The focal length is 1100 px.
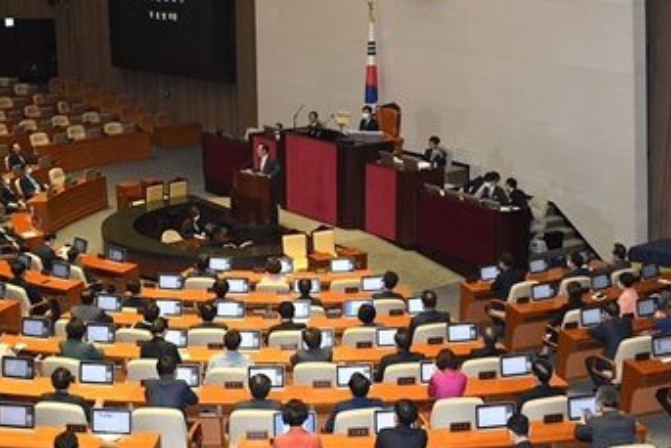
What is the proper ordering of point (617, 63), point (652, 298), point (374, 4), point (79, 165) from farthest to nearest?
point (79, 165)
point (374, 4)
point (617, 63)
point (652, 298)

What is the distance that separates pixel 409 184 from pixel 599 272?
4.99 metres

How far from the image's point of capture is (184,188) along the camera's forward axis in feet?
71.9

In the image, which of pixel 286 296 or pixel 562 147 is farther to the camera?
pixel 562 147

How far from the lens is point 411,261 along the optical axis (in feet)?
61.7

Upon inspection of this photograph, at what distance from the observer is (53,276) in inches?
615

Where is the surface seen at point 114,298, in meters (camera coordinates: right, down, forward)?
(-2.77, 0.94, 13.89)

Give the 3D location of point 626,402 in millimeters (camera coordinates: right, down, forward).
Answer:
(3164, 1929, 11768)

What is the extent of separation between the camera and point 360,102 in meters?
23.0

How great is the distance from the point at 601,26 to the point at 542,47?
4.67 ft

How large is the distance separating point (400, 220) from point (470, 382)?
26.6ft

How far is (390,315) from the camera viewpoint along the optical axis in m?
13.8

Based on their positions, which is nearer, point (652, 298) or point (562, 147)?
point (652, 298)

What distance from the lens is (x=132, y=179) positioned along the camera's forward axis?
2532 cm

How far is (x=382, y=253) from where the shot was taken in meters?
19.3

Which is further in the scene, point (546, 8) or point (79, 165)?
point (79, 165)

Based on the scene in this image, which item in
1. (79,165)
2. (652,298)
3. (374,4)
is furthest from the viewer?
(79,165)

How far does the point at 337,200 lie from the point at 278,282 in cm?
558

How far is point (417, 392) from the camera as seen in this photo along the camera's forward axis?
10.9 m

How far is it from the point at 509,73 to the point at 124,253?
24.2 feet

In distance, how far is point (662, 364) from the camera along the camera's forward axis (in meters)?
11.7

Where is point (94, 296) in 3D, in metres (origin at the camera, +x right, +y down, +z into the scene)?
(-2.95, 0.89, 13.58)

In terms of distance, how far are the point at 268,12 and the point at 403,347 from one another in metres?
14.9
